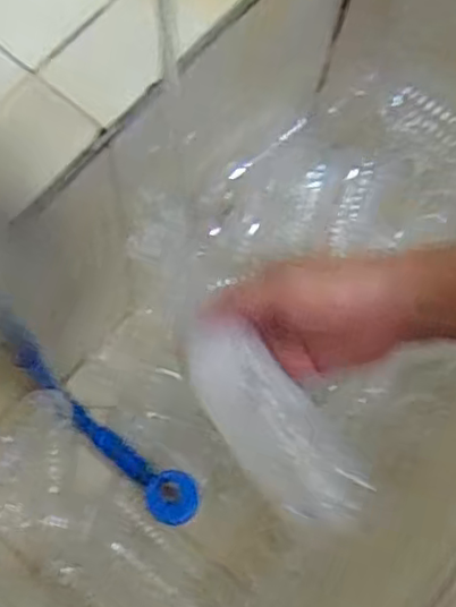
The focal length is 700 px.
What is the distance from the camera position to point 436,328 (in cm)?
45.6

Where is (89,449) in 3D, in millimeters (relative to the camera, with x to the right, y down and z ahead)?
(-168, 176, 825)

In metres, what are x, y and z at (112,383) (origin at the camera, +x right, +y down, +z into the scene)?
(-0.143, 0.099, 0.852)

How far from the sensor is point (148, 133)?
0.812 meters

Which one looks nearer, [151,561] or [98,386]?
[151,561]

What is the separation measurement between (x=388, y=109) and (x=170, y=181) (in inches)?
9.99

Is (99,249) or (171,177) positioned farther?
(99,249)

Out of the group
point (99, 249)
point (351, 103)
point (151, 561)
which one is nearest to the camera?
point (151, 561)

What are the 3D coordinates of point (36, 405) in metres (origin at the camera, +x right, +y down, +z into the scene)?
(-0.194, 0.104, 0.690)

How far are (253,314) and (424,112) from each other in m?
0.464

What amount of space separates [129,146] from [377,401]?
40.2 cm

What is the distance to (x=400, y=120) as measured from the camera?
2.725 feet

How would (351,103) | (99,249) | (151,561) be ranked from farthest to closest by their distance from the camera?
(99,249) > (351,103) > (151,561)

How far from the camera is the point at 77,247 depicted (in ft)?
3.082

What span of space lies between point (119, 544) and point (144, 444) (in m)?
0.125

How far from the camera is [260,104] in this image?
2.760 feet

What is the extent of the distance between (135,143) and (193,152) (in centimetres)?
6.9

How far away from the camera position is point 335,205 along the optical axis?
33.20 inches

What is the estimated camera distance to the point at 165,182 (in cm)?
85.5

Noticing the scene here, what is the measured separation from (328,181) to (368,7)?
180 millimetres

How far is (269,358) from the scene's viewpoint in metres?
0.440

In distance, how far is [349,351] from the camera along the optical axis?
0.464m

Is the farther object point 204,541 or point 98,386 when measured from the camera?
point 98,386
